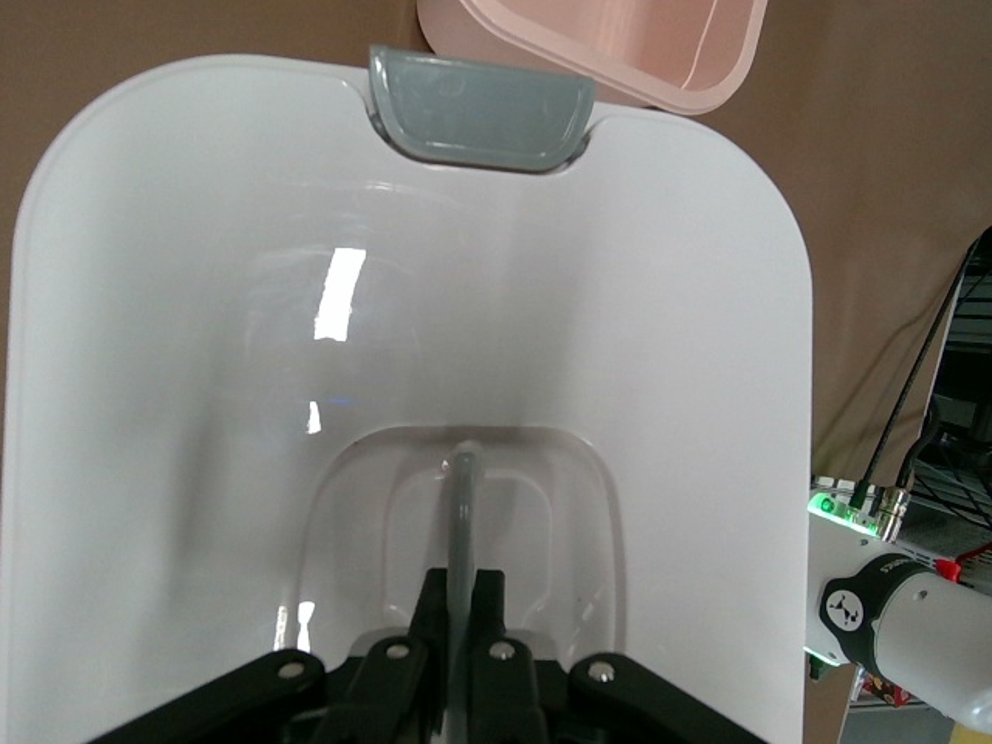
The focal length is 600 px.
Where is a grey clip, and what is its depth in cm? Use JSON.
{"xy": [456, 112], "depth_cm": 15.9}
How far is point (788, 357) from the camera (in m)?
0.191
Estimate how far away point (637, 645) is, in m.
0.196
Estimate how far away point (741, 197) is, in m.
0.184
